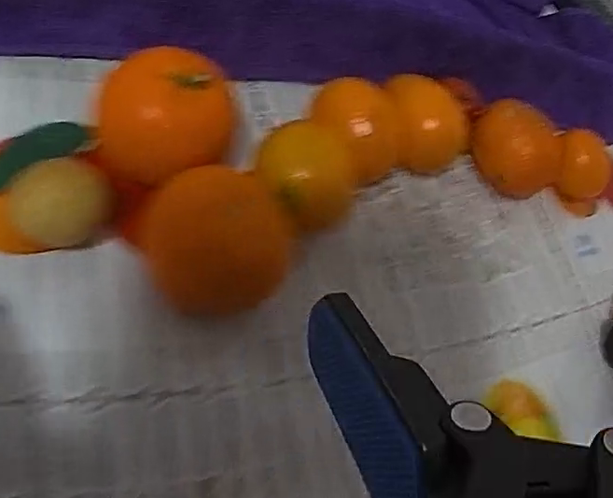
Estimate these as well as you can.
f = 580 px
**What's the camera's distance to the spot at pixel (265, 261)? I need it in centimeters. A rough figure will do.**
14

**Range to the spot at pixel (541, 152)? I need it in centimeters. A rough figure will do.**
22

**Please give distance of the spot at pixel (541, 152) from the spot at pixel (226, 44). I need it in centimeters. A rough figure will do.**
13

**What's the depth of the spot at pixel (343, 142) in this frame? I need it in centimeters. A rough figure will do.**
18

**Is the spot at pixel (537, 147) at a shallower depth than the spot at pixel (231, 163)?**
No.

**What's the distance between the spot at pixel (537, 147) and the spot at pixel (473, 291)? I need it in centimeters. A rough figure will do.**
7

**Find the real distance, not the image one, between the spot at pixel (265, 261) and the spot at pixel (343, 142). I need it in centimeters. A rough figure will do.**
6

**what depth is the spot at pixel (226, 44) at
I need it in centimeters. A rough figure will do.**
19

